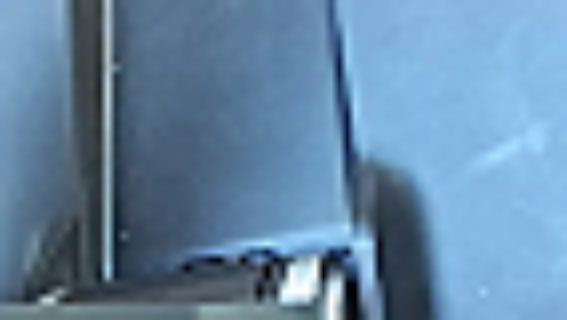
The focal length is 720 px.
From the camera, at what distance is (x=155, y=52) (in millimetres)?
535

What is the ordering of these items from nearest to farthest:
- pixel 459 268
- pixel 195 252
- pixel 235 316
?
1. pixel 235 316
2. pixel 459 268
3. pixel 195 252

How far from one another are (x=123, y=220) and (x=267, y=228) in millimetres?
108

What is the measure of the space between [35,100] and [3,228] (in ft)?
0.311

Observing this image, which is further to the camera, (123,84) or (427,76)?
(123,84)

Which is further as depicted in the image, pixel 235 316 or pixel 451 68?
pixel 451 68

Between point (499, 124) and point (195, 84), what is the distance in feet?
0.708

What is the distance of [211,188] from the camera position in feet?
1.611

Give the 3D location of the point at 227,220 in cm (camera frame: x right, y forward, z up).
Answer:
(-3.8, 48.1, -4.1)

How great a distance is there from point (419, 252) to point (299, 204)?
99 mm

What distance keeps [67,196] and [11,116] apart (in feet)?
0.260

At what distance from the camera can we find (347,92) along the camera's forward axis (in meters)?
0.455

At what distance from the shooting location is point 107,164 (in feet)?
1.689

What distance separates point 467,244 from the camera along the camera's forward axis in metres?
0.386

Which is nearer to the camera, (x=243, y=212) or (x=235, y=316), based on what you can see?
(x=235, y=316)

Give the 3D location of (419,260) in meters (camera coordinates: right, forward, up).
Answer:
(0.073, 0.388, -0.054)

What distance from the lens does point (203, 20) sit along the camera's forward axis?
529 millimetres

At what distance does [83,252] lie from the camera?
1.582ft

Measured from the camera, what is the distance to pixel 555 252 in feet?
1.228

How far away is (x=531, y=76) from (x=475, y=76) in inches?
1.16

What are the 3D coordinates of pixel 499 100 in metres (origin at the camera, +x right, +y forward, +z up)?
(0.118, 0.407, 0.032)

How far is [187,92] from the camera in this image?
1.697ft

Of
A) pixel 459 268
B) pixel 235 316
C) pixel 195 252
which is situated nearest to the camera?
pixel 235 316
